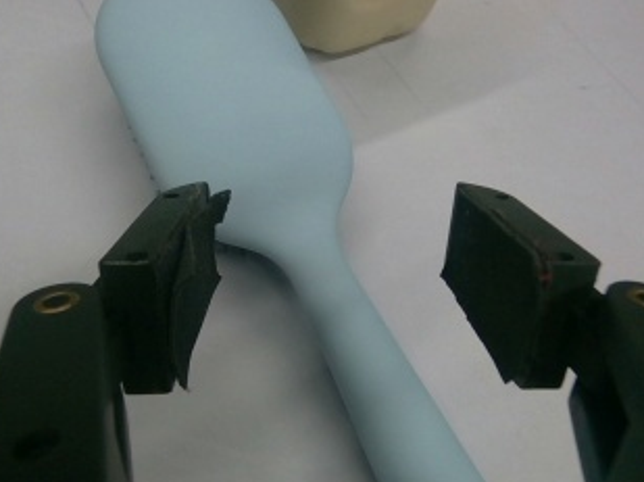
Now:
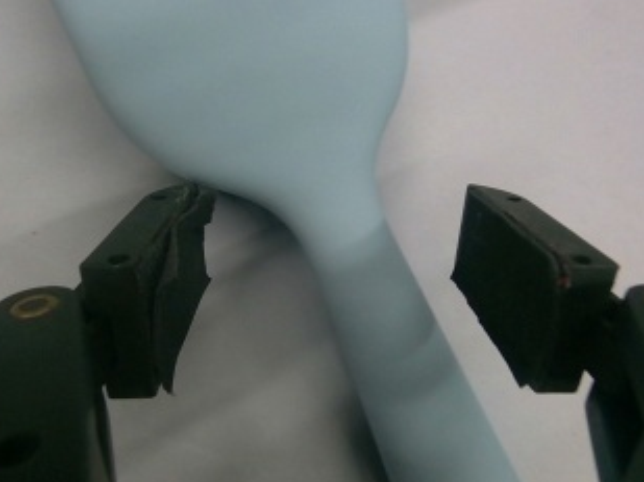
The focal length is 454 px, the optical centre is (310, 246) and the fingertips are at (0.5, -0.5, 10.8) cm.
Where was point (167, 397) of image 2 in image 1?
[182, 394]
